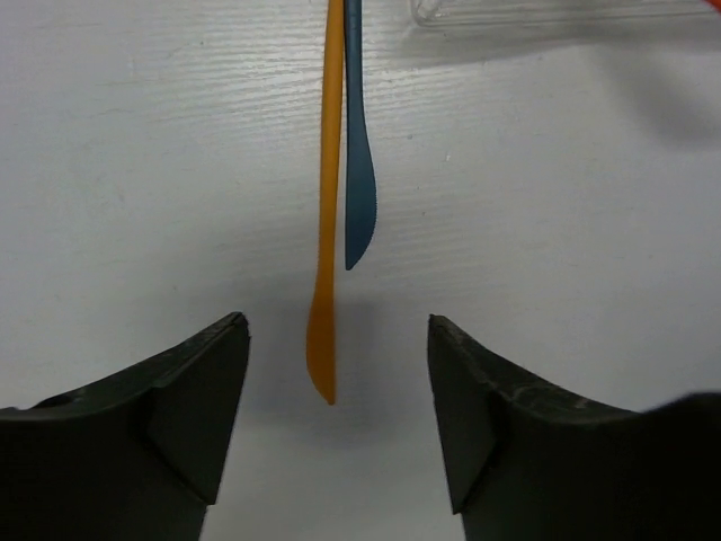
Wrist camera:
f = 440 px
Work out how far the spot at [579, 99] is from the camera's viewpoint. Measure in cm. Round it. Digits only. 20
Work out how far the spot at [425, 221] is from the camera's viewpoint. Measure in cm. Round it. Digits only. 21
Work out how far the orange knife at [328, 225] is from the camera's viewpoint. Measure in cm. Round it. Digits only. 20
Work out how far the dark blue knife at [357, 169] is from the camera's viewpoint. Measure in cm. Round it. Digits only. 20
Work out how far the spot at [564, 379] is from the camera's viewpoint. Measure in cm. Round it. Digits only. 23
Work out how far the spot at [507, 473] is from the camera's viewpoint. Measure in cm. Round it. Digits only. 7
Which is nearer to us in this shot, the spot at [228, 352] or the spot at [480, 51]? spot at [228, 352]
